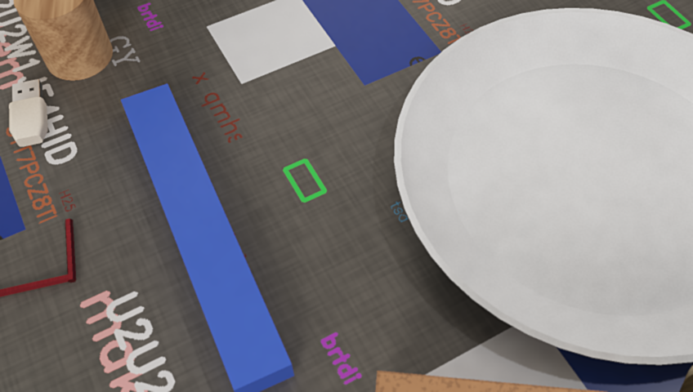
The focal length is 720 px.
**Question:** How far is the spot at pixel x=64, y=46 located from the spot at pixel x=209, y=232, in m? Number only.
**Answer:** 0.114

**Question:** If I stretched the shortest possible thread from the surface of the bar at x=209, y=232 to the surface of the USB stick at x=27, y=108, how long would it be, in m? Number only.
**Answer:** 0.035

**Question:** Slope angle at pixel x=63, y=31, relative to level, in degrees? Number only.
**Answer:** 90

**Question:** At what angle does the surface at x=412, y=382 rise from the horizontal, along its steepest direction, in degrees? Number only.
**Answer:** 0

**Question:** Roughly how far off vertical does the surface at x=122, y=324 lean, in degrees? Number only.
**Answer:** 90

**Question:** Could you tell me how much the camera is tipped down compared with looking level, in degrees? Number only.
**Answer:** 58

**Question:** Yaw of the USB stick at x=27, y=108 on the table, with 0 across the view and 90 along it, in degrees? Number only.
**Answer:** 75

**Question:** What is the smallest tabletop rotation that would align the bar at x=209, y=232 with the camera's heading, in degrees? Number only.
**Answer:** 24

